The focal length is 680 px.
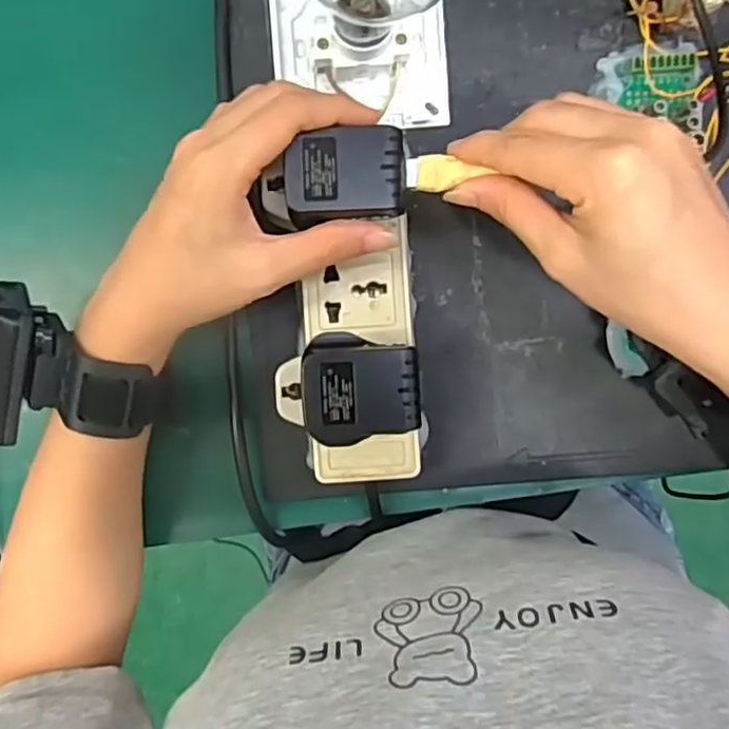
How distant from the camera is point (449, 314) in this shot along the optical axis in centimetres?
36.1

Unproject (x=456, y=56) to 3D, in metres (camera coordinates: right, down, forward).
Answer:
(0.047, -0.159, 0.351)

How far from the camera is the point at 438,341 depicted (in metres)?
0.36

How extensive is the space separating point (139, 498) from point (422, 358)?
6.30 inches

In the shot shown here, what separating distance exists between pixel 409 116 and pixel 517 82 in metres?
0.06

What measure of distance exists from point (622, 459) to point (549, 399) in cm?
4.9

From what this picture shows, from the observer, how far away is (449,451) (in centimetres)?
36.2

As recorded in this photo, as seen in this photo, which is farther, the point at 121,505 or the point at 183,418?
the point at 183,418

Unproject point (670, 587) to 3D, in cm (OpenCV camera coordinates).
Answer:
(11.8, 8.6, 27.4)

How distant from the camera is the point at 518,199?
26.6 cm

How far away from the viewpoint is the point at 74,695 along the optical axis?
0.30 meters

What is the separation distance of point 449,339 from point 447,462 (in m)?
0.07

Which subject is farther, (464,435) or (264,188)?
(464,435)

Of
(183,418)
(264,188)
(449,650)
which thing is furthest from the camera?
(183,418)

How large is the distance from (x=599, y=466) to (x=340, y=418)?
0.543 feet

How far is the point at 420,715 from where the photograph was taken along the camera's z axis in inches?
9.60

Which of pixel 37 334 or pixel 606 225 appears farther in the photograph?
pixel 37 334

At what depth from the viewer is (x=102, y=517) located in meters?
0.31

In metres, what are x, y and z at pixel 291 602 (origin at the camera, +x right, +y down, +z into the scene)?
(-0.034, 0.109, 0.313)

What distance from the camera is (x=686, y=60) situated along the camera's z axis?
0.35m

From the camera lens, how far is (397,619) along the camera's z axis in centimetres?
28.2

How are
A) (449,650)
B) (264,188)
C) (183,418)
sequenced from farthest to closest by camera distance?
(183,418)
(264,188)
(449,650)

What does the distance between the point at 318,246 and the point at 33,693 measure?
0.777ft
